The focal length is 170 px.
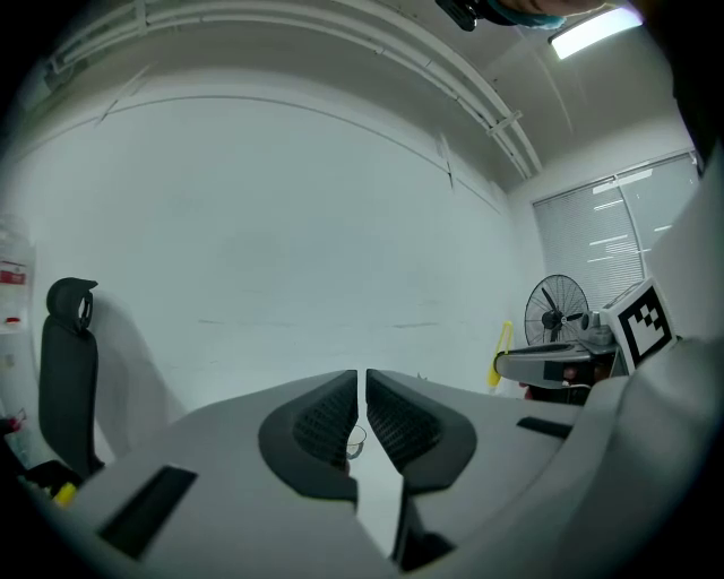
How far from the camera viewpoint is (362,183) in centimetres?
76.1

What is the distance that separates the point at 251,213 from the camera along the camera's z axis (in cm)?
53.9

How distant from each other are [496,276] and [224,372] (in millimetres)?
1843

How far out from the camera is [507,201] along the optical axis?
5.706 ft

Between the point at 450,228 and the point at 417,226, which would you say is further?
the point at 450,228

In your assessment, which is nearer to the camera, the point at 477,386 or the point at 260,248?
the point at 260,248

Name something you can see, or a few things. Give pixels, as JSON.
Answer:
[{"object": "cup", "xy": [354, 440]}]

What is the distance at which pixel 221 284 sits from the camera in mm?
479

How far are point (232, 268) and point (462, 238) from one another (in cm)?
129.9

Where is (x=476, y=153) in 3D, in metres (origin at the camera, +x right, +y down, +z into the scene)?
(1.426, -1.687, 1.588)

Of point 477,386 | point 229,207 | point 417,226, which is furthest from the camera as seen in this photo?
point 477,386

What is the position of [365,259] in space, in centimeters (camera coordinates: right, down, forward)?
(1.1, -11.8, 72.5)

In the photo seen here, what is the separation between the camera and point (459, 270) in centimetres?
101.3

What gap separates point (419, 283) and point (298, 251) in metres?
0.586

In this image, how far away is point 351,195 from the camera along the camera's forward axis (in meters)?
0.728

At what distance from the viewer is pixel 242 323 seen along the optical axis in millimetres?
500

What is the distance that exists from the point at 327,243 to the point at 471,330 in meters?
1.041

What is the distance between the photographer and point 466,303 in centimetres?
101.4
